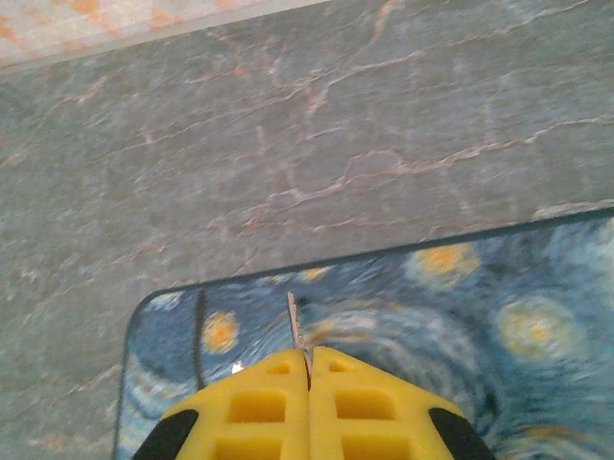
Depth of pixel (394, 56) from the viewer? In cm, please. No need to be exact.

22

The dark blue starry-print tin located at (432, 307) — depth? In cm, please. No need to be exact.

16

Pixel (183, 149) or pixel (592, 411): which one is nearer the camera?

pixel (592, 411)

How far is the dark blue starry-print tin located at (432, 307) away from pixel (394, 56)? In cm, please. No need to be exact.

15

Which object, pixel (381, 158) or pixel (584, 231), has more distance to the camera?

pixel (381, 158)

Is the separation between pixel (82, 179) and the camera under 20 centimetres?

no

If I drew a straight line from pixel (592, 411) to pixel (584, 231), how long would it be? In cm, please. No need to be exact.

7

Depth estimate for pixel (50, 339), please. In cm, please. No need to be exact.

25

